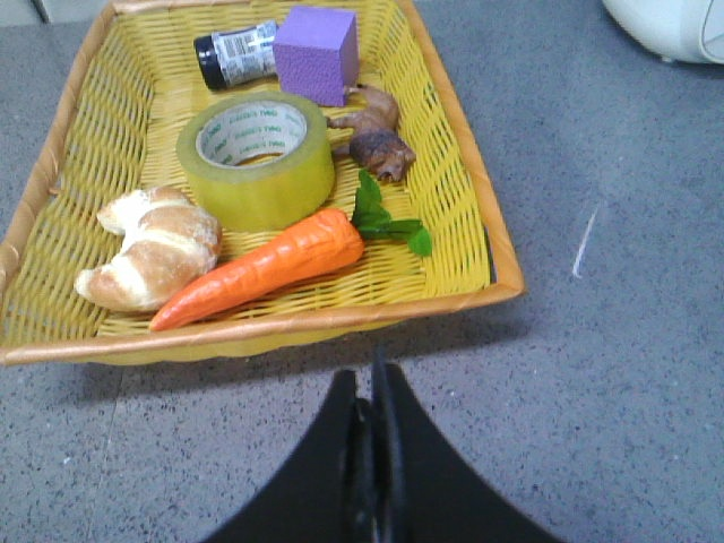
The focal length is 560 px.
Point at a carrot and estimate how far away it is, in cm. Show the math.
Location: (322, 243)
Edge pixels: (158, 310), (356, 228)
Size in pixels = √((356 − 158)² + (310 − 228)²) = 214 px
Physical size ≈ 13.3 cm
Depth = focal length × physical size ÷ size in pixels = 560 × 13.3 ÷ 214 = 34.8 cm
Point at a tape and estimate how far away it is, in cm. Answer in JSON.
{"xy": [255, 152], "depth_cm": 46.9}
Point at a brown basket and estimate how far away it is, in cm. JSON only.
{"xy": [134, 87], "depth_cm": 50.9}
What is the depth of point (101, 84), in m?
0.470
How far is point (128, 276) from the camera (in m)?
0.333
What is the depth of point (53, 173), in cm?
39.4
